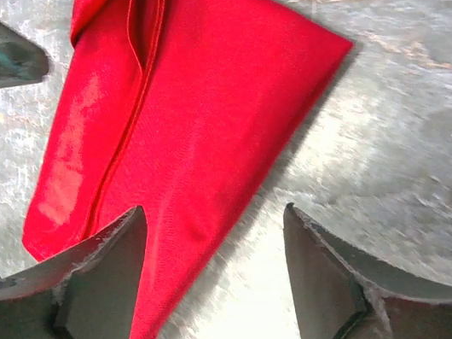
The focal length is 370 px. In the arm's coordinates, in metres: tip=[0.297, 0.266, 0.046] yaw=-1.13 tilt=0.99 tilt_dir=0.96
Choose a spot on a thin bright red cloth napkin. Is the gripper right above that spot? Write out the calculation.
Thin bright red cloth napkin: pixel (203, 68)
Going straight down, the gripper lands at: (261, 202)
Gap right in the image ≈ -0.032 m
Gap up in the image ≈ 0.067 m
Image right, in the arm's axes = (cos(yaw), sin(yaw)) = (cos(-1.13), sin(-1.13)) = (0.427, -0.904)
Image up, in the arm's axes = (-sin(yaw), cos(yaw)) = (0.904, 0.427)
Move = gap right · image right + gap up · image up = -0.032 · (0.427, -0.904) + 0.067 · (0.904, 0.427) = (0.047, 0.058) m
Target = tip + move = (0.297, 0.266) + (0.047, 0.058) = (0.344, 0.324) m
Length of the move = √(0.047² + 0.058²) = 0.075 m
Lined up (within 0.02 m)? 0.075 ≥ 0.02, so no
